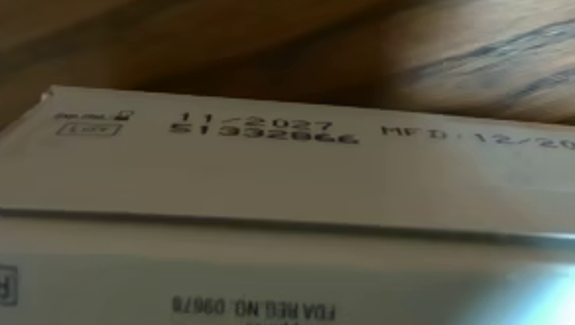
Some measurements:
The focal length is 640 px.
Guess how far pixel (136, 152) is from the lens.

About 70 mm.

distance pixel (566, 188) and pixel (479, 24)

About 25 mm.

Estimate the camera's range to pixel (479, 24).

About 79 mm.

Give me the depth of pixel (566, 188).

About 66 mm.

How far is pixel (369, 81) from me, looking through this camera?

About 84 mm.

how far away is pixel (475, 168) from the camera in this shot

About 70 mm.

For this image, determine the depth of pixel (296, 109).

About 84 mm.

